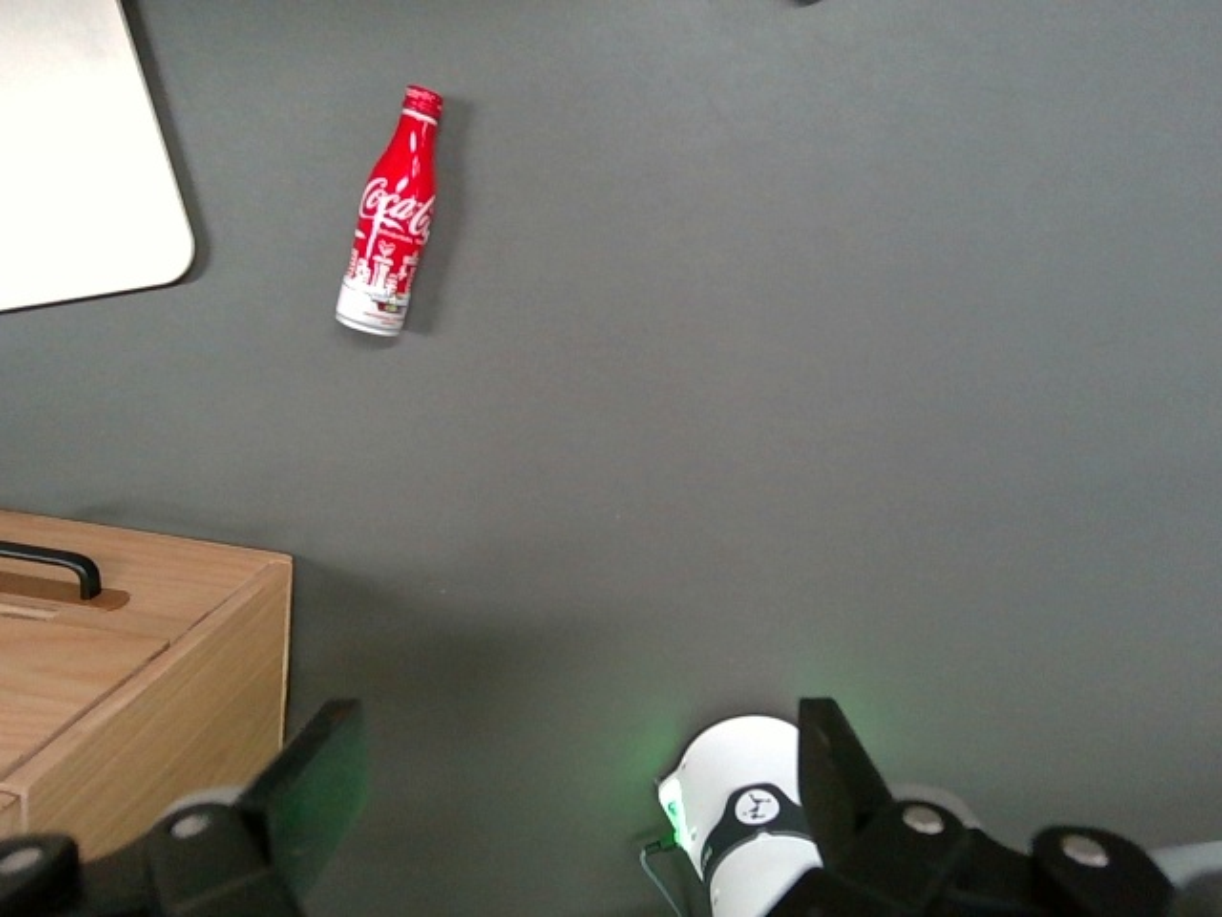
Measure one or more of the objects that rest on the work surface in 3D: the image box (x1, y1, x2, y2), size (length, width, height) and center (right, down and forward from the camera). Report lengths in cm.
1. red coca-cola bottle: [336, 86, 443, 336]; [18.7, 5.2, 4.9]; [-16.8, -19.3, 58.7] cm

